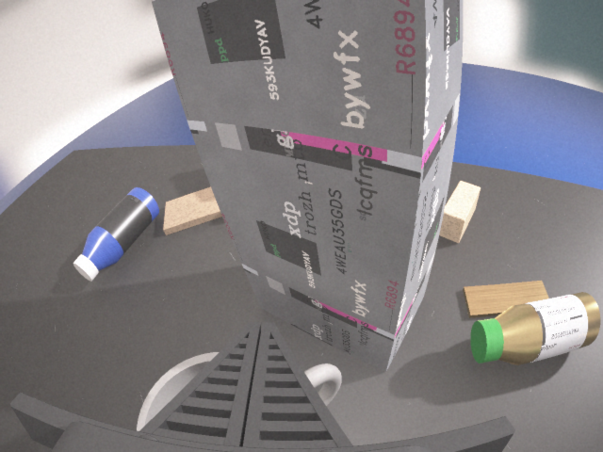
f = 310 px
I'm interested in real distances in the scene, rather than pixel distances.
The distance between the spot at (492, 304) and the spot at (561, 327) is 6.8 cm.
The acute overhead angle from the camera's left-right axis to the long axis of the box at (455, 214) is 49 degrees.
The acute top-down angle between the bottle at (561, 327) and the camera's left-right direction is 4 degrees.
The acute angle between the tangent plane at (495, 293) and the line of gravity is 90 degrees.
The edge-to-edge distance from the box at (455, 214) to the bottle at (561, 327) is 9.3 cm.
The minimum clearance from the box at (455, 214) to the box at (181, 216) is 23.7 cm.
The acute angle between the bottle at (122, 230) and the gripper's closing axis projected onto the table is 69 degrees.
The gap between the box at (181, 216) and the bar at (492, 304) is 26.8 cm.
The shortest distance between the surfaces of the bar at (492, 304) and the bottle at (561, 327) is 1.1 cm.
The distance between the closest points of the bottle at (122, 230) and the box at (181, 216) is 0.8 cm.
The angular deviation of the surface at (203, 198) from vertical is 90 degrees.
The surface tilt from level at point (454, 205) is 0 degrees.
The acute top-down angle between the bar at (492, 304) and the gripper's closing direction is 8 degrees.
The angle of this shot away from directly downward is 49 degrees.
